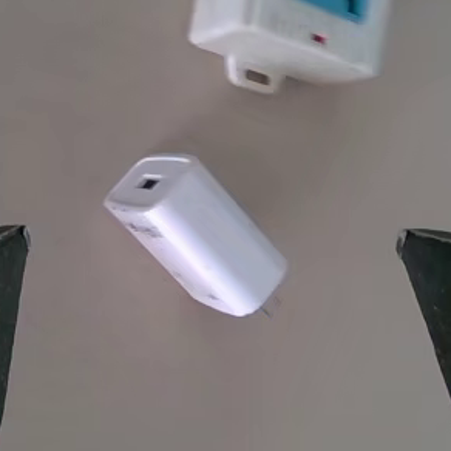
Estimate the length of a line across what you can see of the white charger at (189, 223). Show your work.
True size ~ 6.0 cm
Opposite edges: (134, 166), (264, 300)
Size in pixels = sqrt((264 - 134)**2 + (300 - 166)**2) = 187 px
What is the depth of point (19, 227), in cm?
10.3
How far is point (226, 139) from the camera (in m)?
0.225
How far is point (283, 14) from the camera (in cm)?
18.7
